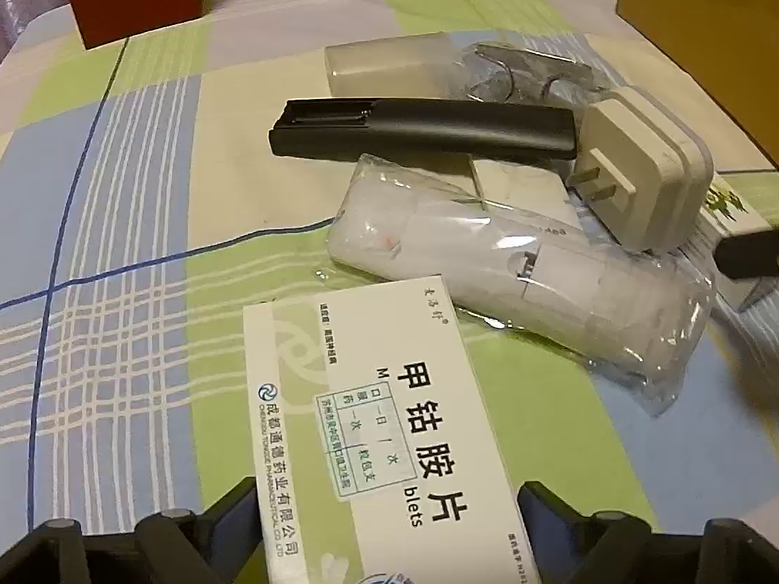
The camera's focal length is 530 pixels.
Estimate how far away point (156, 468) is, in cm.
17.0
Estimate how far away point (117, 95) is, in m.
0.29
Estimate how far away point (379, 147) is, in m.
0.24
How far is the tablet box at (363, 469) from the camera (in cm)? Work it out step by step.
True size ~ 6.9 cm
Opposite edges: (256, 484), (497, 451)
Apparent size = sqrt((497 - 256)**2 + (484 - 451)**2) = 243 px
Depth = focal length * true size / apparent size = 530 * 6.9 / 243 = 15.0 cm
